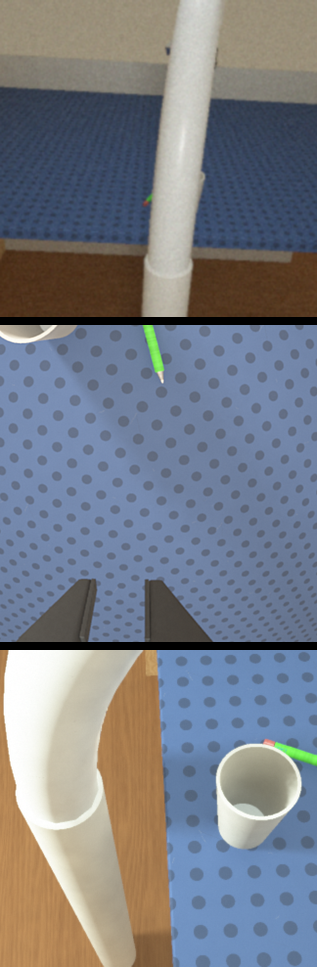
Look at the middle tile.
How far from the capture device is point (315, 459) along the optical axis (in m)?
0.383

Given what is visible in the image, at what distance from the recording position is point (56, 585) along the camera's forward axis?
44.7 centimetres

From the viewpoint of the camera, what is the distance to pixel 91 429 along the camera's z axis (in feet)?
1.137

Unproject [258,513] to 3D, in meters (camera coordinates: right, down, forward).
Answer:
(0.149, 0.044, 0.412)

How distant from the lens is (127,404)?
33.7 cm

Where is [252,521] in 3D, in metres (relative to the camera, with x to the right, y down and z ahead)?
(0.142, 0.057, 0.418)

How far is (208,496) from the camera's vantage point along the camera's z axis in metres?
0.395

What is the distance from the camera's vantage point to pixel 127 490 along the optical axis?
0.383 m

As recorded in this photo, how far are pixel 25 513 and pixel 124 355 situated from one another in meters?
0.257

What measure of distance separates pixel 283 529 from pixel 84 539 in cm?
31.0

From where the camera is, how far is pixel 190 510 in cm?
40.2

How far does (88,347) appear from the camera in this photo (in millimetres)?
305

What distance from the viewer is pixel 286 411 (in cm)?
35.2

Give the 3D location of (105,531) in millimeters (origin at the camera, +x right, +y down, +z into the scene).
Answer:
(-76, 69, 407)
